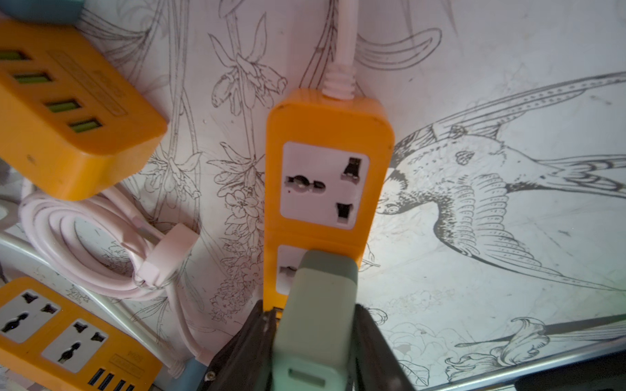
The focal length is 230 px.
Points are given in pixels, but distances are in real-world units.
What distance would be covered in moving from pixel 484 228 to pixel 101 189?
0.196 meters

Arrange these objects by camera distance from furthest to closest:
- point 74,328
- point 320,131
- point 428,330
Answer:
point 74,328
point 428,330
point 320,131

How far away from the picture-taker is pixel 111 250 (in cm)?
18.9

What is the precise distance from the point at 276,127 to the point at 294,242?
0.163 feet

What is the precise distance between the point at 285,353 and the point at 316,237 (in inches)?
1.72

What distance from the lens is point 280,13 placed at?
9.7 cm

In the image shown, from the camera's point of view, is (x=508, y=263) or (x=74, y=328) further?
(x=74, y=328)

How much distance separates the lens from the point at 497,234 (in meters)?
0.128

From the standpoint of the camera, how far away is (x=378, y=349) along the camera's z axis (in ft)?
0.237

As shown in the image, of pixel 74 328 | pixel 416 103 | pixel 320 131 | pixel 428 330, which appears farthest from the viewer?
pixel 74 328

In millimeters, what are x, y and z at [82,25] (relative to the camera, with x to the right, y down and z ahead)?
(-112, -77, 111)

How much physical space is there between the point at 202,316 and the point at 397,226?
18.7 centimetres

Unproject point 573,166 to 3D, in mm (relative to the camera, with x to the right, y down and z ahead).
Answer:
(120, -13, 106)

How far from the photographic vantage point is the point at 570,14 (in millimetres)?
83

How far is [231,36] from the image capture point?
0.103 m

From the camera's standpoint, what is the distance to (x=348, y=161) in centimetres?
8.7

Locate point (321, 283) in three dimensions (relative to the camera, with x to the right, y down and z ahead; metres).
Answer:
(0.003, 0.033, 0.093)

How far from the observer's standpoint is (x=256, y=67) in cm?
10.8

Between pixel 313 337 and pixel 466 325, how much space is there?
0.144 m

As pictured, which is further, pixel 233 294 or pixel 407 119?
pixel 233 294

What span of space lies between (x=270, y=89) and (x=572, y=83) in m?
0.127

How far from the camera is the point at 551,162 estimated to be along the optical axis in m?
0.107

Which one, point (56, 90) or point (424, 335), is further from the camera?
point (424, 335)
